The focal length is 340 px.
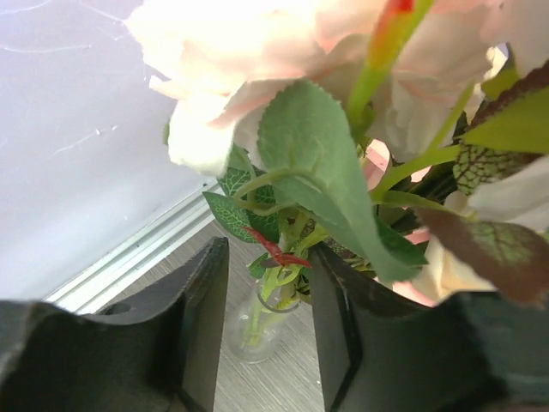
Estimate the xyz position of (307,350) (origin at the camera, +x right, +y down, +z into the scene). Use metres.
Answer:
(0.039, 0.175, 0.411)

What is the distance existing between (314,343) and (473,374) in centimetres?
40.8

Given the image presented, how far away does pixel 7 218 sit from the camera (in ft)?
0.990

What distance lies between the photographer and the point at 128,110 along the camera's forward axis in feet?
1.052

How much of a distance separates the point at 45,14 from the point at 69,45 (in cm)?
2.5

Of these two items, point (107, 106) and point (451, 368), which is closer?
point (451, 368)

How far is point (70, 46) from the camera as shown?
24.2 centimetres

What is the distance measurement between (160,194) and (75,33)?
0.245m

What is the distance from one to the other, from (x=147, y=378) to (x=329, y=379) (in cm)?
6.6

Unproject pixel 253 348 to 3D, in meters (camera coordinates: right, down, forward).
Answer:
(-0.025, 0.162, 0.388)

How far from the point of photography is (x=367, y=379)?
0.066 meters

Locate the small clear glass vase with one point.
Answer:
(261, 324)

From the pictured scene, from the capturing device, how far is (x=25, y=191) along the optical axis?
29.7cm

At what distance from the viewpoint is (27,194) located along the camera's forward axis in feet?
0.988

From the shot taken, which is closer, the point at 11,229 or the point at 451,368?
the point at 451,368

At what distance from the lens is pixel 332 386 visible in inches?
4.08

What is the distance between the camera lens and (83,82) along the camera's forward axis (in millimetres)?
268

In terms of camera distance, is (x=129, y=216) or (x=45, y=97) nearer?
(x=45, y=97)
